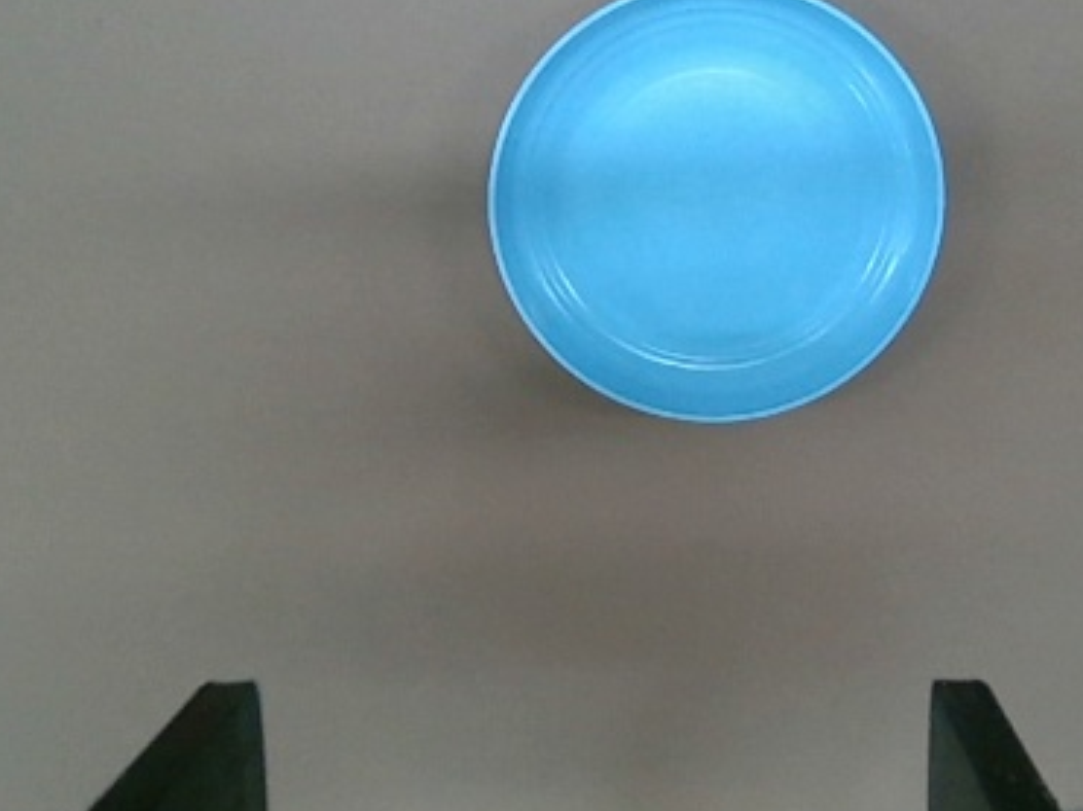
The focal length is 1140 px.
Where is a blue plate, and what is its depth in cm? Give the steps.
Location: (716, 179)
Endpoints: (557, 358), (875, 41)
Apparent span = sqrt((875 - 557)^2 + (358 - 41)^2) = 449 px
Actual span ≈ 19.7 cm
Distance from the camera = focal length * actual span / apparent span = 1140 * 19.7 / 449 = 50.0 cm
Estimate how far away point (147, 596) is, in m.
0.565
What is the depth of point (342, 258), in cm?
51.9
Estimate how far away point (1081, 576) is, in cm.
57.7
